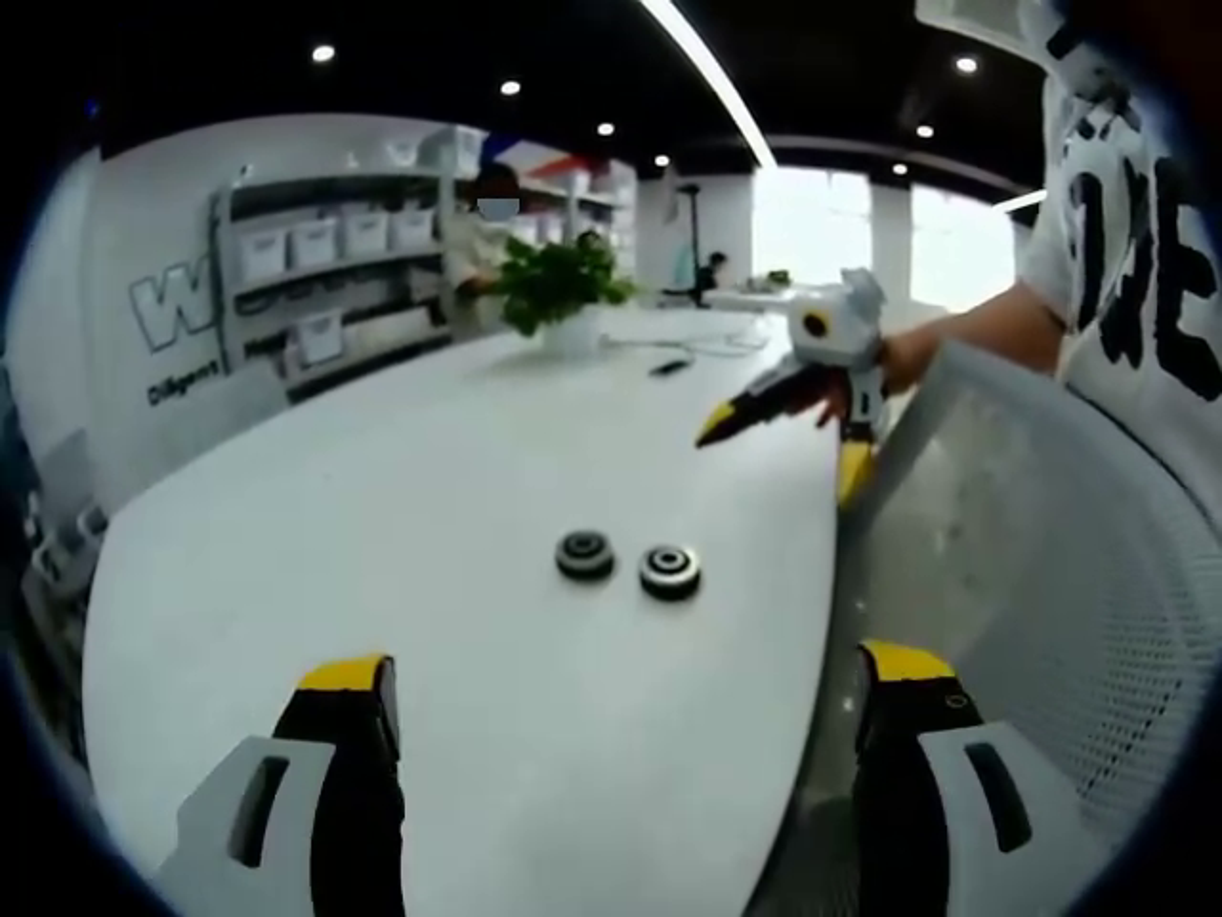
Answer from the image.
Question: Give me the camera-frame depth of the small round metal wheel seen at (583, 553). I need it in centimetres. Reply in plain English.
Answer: The z-distance from the camera to the small round metal wheel seen at (583, 553) is 28.2 centimetres.

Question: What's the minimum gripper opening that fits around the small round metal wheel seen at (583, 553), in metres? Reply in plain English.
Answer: The breadth of the small round metal wheel seen at (583, 553) is about 0.041 metres.

